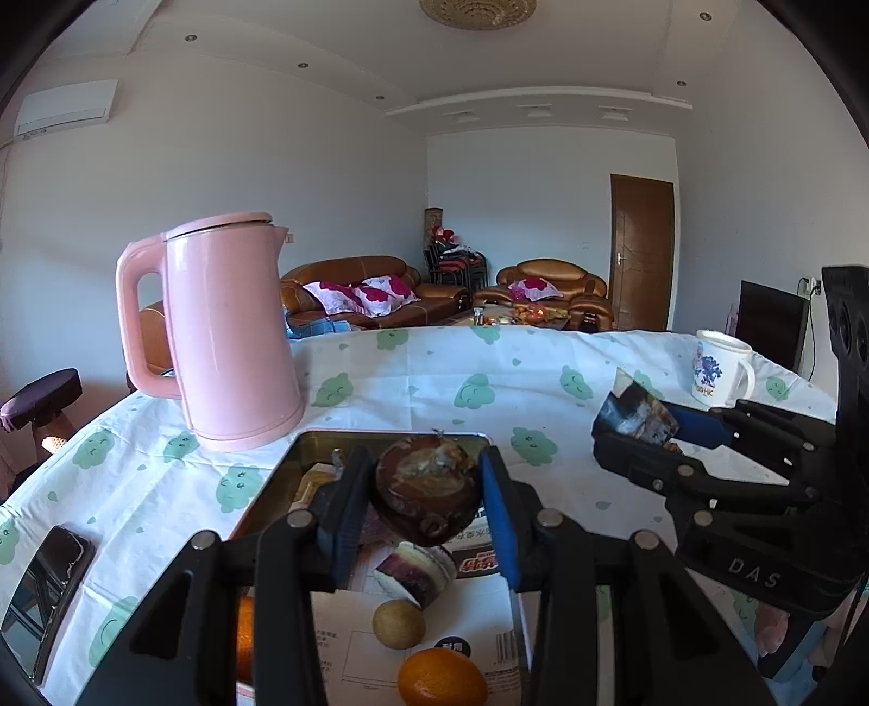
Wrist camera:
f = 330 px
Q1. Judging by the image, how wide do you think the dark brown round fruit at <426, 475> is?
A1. Around 34 mm.

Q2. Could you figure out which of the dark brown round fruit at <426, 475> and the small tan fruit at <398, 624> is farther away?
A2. The small tan fruit.

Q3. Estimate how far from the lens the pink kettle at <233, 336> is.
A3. Around 272 mm.

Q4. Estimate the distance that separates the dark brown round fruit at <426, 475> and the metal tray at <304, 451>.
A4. Around 177 mm.

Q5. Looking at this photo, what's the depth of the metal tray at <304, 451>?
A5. Around 245 mm.

